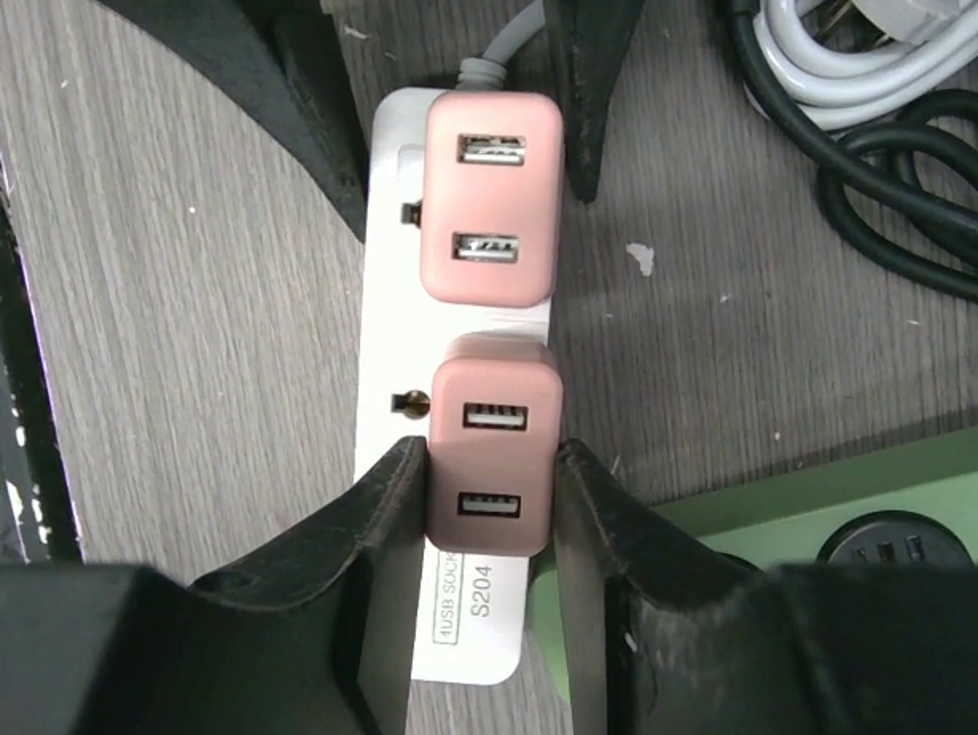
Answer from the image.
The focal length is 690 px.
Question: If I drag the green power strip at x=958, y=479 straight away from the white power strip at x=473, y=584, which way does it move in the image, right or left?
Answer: right

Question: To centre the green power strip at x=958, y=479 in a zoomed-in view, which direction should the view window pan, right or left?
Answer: right

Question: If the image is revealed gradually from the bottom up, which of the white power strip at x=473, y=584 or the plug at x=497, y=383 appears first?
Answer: the white power strip

